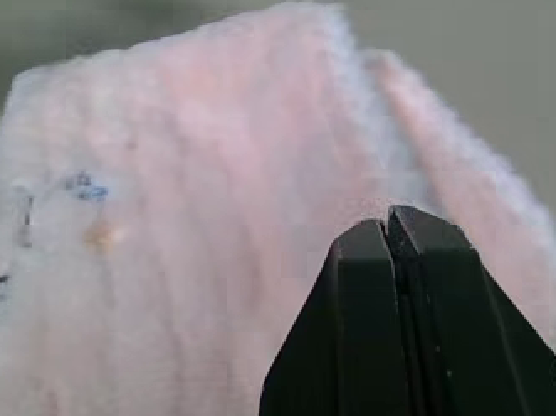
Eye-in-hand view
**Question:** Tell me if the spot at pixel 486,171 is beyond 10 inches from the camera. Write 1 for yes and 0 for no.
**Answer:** 0

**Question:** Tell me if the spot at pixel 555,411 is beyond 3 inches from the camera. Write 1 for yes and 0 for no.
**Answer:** 0

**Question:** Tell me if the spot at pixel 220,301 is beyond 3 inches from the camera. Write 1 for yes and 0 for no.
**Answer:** 1

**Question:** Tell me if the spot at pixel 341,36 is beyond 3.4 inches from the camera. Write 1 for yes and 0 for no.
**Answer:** 1

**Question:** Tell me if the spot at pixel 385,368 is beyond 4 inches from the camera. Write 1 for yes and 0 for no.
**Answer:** 0

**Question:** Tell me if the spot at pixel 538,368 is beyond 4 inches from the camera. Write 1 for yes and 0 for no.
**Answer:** 0

